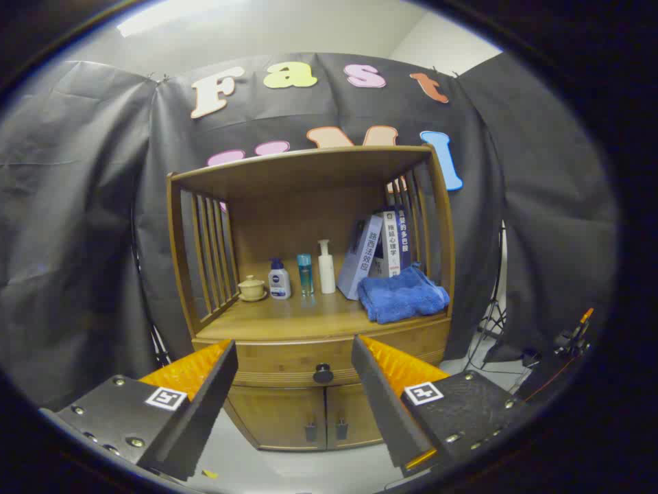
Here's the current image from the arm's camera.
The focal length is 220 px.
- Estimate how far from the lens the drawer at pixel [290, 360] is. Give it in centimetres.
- 37.6 cm.
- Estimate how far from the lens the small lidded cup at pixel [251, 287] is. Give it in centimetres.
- 62.8 cm.
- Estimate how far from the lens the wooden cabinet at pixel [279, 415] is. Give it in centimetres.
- 40.2 cm.
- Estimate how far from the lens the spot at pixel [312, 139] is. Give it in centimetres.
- 74.2 cm.
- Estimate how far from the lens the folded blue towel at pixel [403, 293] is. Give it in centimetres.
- 42.4 cm.
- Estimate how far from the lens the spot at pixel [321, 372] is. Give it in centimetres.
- 36.3 cm.
